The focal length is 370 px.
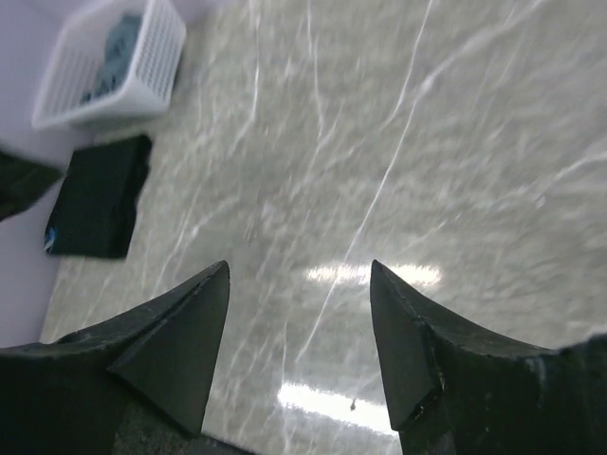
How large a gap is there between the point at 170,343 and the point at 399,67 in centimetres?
44.9

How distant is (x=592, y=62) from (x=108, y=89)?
80.0 cm

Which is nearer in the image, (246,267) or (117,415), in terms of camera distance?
(117,415)

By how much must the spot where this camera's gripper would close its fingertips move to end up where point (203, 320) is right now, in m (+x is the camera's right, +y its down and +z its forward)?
(-0.028, 0.011, -0.034)

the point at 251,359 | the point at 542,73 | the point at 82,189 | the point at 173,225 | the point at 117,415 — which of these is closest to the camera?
the point at 117,415

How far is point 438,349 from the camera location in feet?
0.228

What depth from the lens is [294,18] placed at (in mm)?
582

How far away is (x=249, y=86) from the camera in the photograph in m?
0.592

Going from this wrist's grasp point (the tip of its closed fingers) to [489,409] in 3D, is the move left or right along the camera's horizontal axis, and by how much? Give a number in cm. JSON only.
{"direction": "right", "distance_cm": 3.2}

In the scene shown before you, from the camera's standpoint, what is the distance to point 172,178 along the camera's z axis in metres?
0.635

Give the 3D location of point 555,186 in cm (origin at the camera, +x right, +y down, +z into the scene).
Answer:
(22.0, -3.6, 33.3)

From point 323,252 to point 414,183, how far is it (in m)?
0.130

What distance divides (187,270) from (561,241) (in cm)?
46.8

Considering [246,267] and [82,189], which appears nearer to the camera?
[246,267]

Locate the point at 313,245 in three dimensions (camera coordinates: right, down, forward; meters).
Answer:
(0.003, 0.024, 0.450)

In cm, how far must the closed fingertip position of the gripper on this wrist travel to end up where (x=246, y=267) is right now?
35.7

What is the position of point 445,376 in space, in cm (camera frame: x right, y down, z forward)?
(2.3, 2.6, 6.4)

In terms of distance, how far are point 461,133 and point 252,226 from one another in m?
0.283

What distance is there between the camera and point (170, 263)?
57.7 centimetres

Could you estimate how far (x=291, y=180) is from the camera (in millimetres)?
495

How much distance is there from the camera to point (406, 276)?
0.382 metres

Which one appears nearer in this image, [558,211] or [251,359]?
[558,211]

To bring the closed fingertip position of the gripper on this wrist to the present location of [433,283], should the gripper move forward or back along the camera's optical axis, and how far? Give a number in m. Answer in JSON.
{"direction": "forward", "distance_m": 0.216}

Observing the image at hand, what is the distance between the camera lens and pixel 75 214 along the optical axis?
72.2 centimetres

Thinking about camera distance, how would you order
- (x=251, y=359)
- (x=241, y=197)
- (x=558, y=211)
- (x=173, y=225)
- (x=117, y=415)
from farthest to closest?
(x=173, y=225) > (x=241, y=197) > (x=251, y=359) > (x=558, y=211) > (x=117, y=415)

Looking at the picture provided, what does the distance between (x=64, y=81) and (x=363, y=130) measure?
28.58 inches

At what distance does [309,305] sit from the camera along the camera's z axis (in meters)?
0.431
